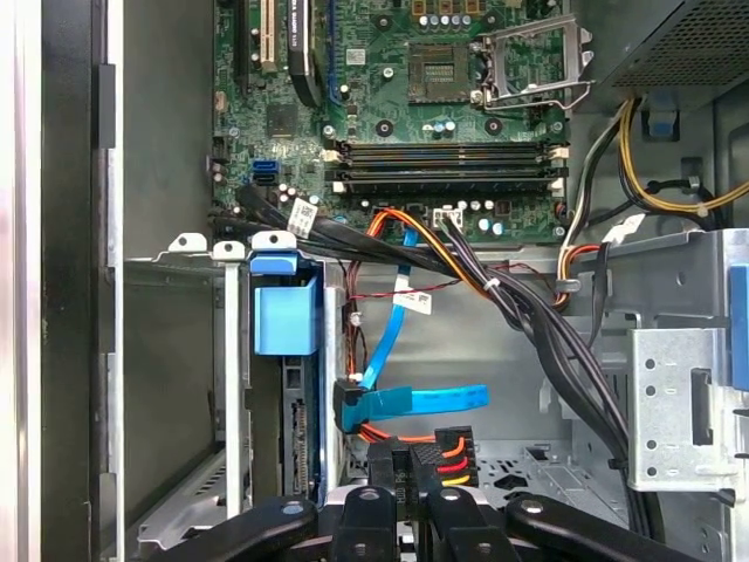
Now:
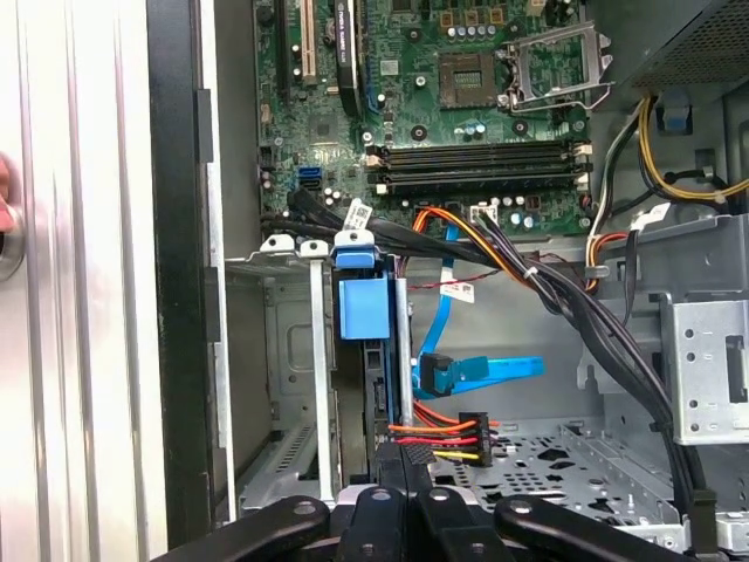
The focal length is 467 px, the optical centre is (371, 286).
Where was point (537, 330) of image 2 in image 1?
[505, 345]
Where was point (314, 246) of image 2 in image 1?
[229, 248]
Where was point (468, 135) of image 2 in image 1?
[437, 132]
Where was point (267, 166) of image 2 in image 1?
[219, 158]
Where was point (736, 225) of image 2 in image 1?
[710, 242]
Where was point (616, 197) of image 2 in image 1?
[593, 205]
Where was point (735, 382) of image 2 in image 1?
[700, 421]
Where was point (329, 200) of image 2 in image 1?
[284, 197]
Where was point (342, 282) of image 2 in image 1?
[258, 290]
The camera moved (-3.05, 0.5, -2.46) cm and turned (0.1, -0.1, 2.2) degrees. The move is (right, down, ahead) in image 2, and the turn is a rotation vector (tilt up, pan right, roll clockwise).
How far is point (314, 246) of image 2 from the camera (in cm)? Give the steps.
Match in image 1: (229, 248)
Lens distortion: small
With the camera's turn undone = (229, 248) rotated by (-0.1, 0.1, -2.2) degrees = (229, 254)
Shift in x = 229 - 314 = -85 px
Pixels from centre = 229 - 371 = -142 px
Depth = (focal length * move right - pixels from centre * move ahead) / shift = (467 * (-3.05) - (-142) * (-2.46)) / (-85) = (-1424.35 - 349.32) / (-85) = -1773.67 / (-85) = 20.9 cm
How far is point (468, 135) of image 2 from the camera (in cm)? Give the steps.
Match in image 1: (437, 132)
Lens distortion: small
With the camera's turn undone = (437, 132) rotated by (-0.1, 0.1, -2.2) degrees = (432, 130)
Shift in x = 432 - 468 = -36 px
Pixels from centre = 432 - 371 = 61 px
Depth = (focal length * move right - pixels from centre * move ahead) / shift = (467 * (-3.05) - 61 * (-2.46)) / (-36) = (-1424.35 - (-150.06)) / (-36) = -1274.29 / (-36) = 35.4 cm
